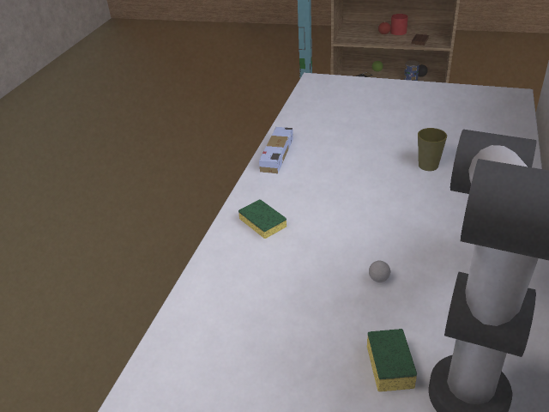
Operator: How far is the ball at column 379, row 271 to the box at column 276, row 150?
Robot: 50.4 cm
Operator: camera to the cup at column 431, row 148 distance pls
Robot: 137.2 cm
Operator: I'm checking: the ball at column 379, row 271 further than 61 cm from the camera?
Robot: yes
Operator: the sponge at column 262, row 218 vs the box at column 276, row 150, which is further away
Robot: the box
